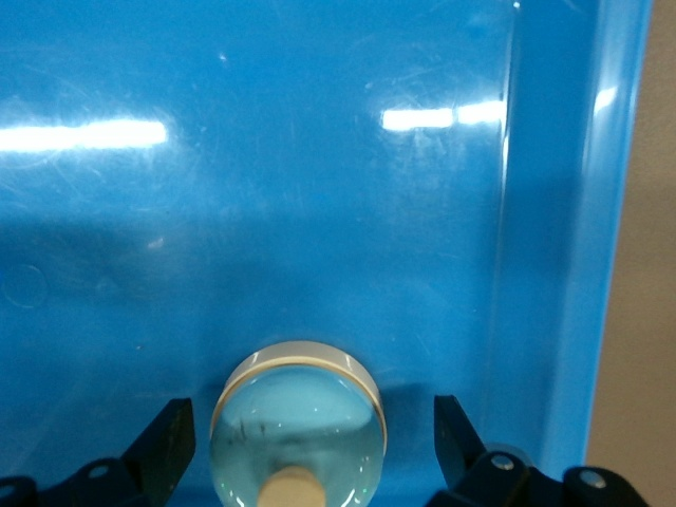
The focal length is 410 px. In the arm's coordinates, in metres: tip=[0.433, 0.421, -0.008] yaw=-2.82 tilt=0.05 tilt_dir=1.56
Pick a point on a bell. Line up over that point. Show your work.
Bell: at (298, 433)
Spot straight below the gripper: (313, 403)
Error right in the picture ≈ -0.002 m
Error up in the picture ≈ 0.011 m, after correcting for the viewing angle (in raw pixels, the point is below the landing spot)
Picture right, in the arm's axes = (cos(yaw), sin(yaw)) = (cos(-2.82), sin(-2.82)) = (-0.949, -0.316)
Picture up, in the arm's axes = (-sin(yaw), cos(yaw)) = (0.316, -0.949)
Move = error right * picture right + error up * picture up = -0.002 * (-0.949, -0.316) + 0.011 * (0.316, -0.949) = (0.005, -0.010) m
New position = tip + move = (0.433, 0.421) + (0.005, -0.010) = (0.438, 0.411) m
Length of the move = sqrt(0.005^2 + (-0.010)^2) = 0.011 m
Lined up before the move (within 0.02 m)? 0.011 < 0.02, so yes
